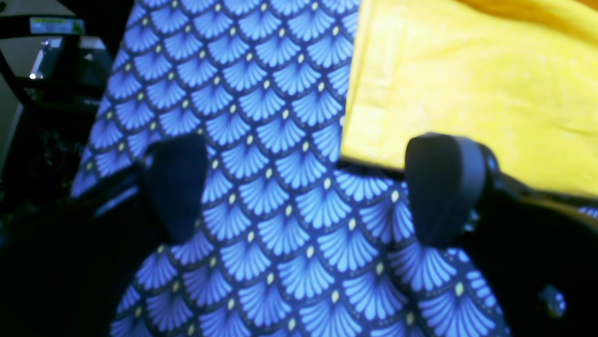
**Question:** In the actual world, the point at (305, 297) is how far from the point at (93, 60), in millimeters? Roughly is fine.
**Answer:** 1067

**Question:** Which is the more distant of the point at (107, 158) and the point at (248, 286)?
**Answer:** point at (107, 158)

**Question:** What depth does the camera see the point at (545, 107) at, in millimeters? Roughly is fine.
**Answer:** 139

